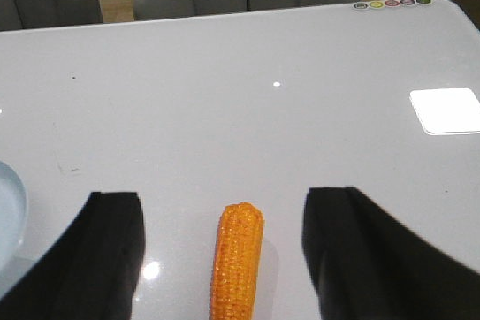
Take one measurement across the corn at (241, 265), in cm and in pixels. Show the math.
Actual span ≈ 4.1 cm
Edges: (214, 262), (258, 267)
Span in the image = √((258 - 214)² + (267 - 262)²) = 44 px
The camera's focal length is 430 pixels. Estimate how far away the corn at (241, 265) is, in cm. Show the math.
Distance = focal length × actual span / span in the image = 430 × 4.1 / 44 = 40.1 cm
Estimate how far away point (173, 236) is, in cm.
47.6
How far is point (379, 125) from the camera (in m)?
0.576
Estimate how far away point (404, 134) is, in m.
0.559
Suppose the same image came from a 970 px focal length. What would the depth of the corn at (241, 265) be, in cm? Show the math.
Distance = focal length × actual span / span in the image = 970 × 4.1 / 44 = 90.4 cm
